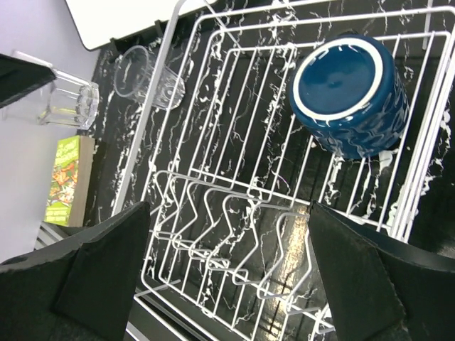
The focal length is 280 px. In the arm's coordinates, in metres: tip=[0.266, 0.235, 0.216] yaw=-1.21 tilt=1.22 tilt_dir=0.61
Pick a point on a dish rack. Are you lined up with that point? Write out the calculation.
Dish rack: pixel (232, 181)
Where the gripper would land if it went straight down: (333, 229)
Error right in the image ≈ -0.128 m
Error up in the image ≈ 0.073 m
Image right, in the arm's axes = (cos(yaw), sin(yaw)) = (cos(-1.21), sin(-1.21)) = (0.353, -0.936)
Image up, in the arm's axes = (-sin(yaw), cos(yaw)) = (0.936, 0.353)
Move = error right * image right + error up * image up = -0.128 * (0.353, -0.936) + 0.073 * (0.936, 0.353) = (0.023, 0.146) m
Target = tip + move = (0.266, 0.235) + (0.023, 0.146) = (0.289, 0.381) m
Distance to move = sqrt(0.023^2 + 0.146^2) = 0.148 m
Lined up (within 0.02 m)? 0.148 >= 0.02, so no
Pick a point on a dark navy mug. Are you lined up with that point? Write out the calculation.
Dark navy mug: pixel (348, 97)
Where the gripper would land if it went straight down: (333, 229)
Error right in the image ≈ 0.054 m
Error up in the image ≈ 0.091 m
Image right, in the arm's axes = (cos(yaw), sin(yaw)) = (cos(-1.21), sin(-1.21)) = (0.353, -0.936)
Image up, in the arm's axes = (-sin(yaw), cos(yaw)) = (0.936, 0.353)
Move = error right * image right + error up * image up = 0.054 * (0.353, -0.936) + 0.091 * (0.936, 0.353) = (0.104, -0.018) m
Target = tip + move = (0.266, 0.235) + (0.104, -0.018) = (0.370, 0.217) m
Distance to move = sqrt(0.104^2 + (-0.018)^2) = 0.106 m
Lined up (within 0.02 m)? 0.106 >= 0.02, so no
